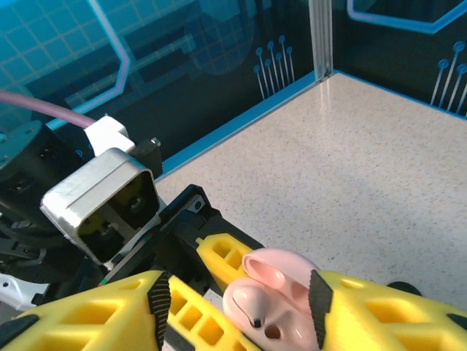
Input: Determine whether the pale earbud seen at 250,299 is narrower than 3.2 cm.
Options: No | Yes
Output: Yes
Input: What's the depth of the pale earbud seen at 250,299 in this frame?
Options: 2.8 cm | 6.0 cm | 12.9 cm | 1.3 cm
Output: 12.9 cm
